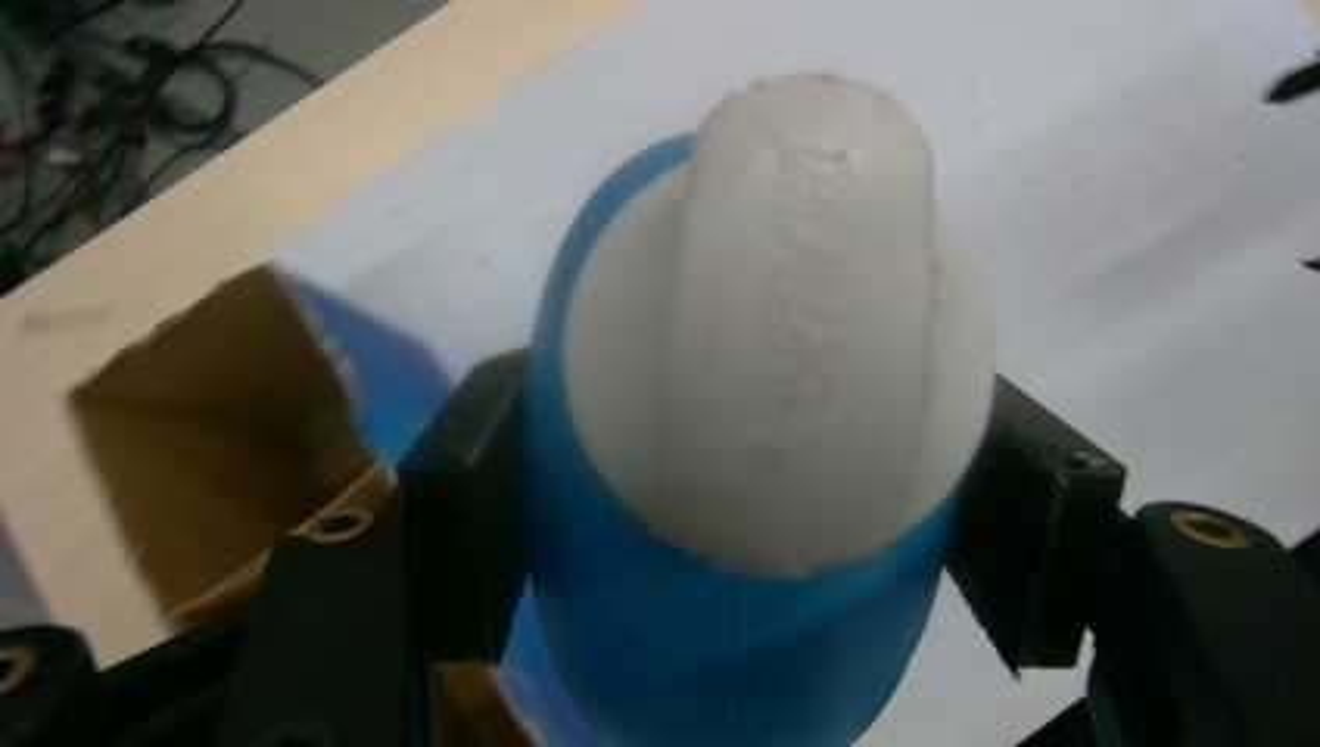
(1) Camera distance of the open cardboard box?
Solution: 34.4 centimetres
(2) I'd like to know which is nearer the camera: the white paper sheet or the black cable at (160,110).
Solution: the white paper sheet
